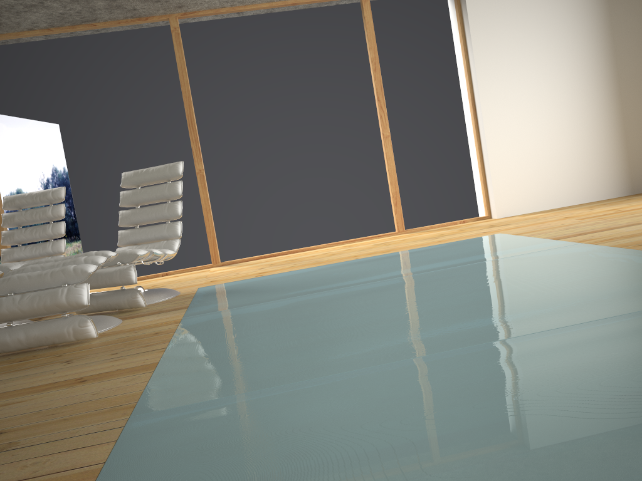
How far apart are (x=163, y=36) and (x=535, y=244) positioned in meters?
3.84

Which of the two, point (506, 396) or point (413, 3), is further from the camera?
point (413, 3)

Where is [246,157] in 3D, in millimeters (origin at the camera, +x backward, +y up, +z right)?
(-5433, 649, -726)

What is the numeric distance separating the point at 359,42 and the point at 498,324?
4175 millimetres

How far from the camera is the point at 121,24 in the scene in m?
5.22

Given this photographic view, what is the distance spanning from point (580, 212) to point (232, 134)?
3333mm

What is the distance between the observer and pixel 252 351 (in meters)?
2.16

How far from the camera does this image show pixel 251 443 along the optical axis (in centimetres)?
135

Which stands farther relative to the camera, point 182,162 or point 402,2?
point 402,2

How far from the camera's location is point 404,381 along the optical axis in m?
1.58

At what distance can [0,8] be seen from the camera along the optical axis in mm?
4511

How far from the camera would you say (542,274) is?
271 centimetres

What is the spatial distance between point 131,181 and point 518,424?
3742mm

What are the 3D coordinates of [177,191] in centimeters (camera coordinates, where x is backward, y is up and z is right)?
(-418, 24, -108)

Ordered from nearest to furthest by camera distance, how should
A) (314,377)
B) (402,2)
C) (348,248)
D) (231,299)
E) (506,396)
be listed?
(506,396) < (314,377) < (231,299) < (348,248) < (402,2)

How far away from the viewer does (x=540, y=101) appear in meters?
5.67

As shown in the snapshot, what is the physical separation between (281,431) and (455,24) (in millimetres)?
5204

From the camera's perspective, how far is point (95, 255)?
3235 millimetres

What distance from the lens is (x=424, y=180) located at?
569 cm

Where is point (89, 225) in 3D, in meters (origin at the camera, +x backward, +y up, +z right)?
(-5.26, -0.02, -2.19)

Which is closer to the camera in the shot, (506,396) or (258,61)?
(506,396)

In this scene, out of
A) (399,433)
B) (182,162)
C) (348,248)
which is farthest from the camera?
(348,248)

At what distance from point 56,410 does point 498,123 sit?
4.90 metres
